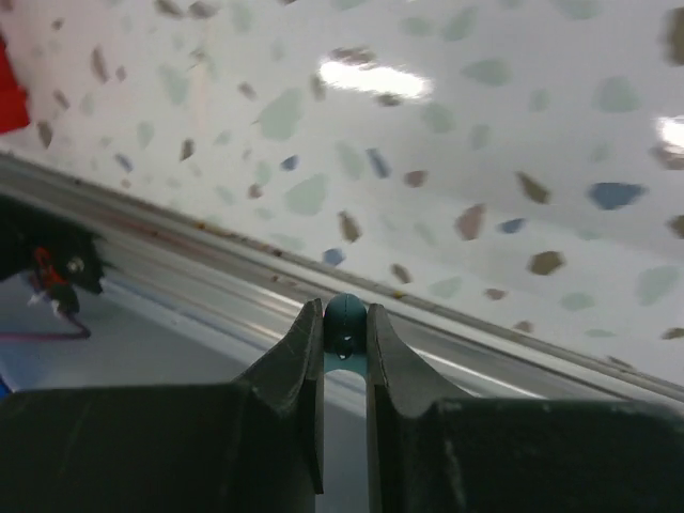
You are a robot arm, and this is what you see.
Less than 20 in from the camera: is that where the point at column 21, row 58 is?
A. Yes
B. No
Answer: A
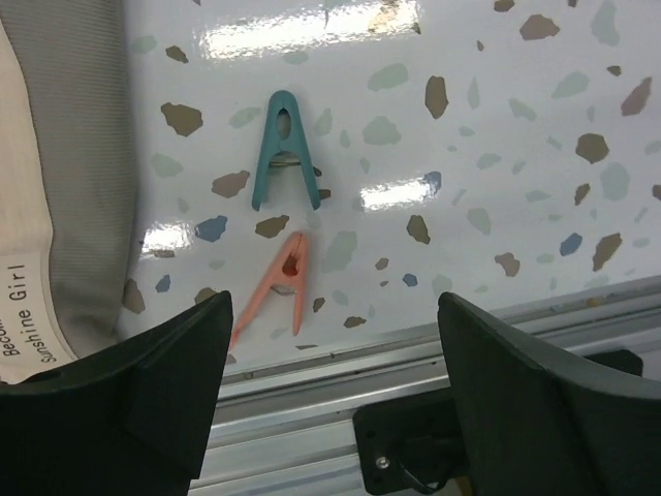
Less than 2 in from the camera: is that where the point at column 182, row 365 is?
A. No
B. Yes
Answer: A
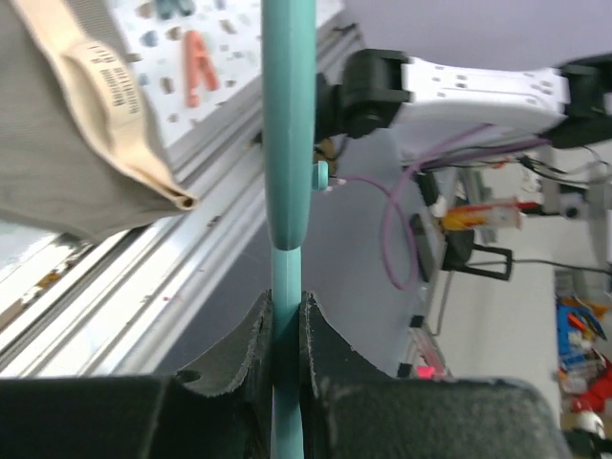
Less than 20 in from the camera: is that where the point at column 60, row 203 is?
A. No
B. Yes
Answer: B
